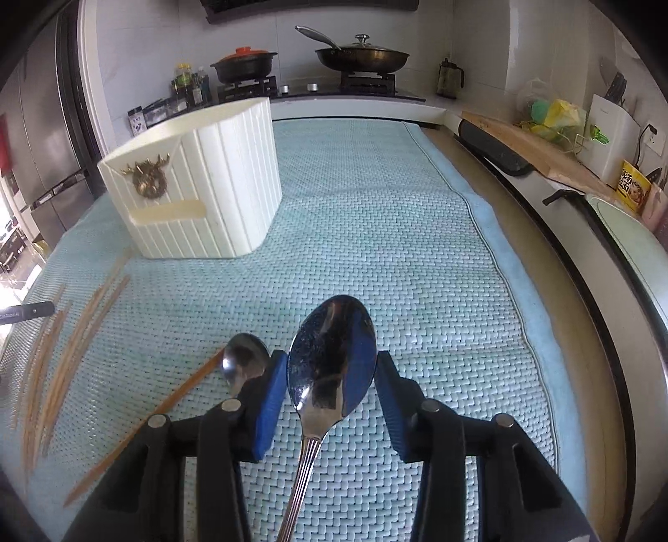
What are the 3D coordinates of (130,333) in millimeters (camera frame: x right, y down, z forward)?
(-178, 40, 175)

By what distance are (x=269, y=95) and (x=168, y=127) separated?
61.2cm

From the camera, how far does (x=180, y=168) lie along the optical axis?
153 mm

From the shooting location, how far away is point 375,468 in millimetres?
117

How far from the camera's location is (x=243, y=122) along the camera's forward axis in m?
0.157

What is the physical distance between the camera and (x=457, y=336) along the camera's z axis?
171 mm

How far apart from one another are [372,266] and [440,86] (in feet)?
3.606

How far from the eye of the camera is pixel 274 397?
85 millimetres

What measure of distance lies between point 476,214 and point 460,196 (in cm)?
3.7

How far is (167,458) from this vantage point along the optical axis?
1.95 inches

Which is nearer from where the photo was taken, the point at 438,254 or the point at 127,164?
the point at 127,164

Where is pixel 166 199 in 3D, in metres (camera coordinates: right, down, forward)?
(-0.137, -0.075, 0.173)

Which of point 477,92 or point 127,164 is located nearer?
point 127,164

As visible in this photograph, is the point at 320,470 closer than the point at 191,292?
Yes

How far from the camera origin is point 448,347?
16.6 centimetres

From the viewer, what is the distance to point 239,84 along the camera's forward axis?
67.6 centimetres

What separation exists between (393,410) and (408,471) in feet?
0.245

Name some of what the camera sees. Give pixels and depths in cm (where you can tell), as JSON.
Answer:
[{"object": "smaller spoon", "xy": [243, 362], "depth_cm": 13.8}, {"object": "cutting board", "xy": [534, 149]}, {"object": "large steel spoon", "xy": [330, 355], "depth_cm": 10.2}]
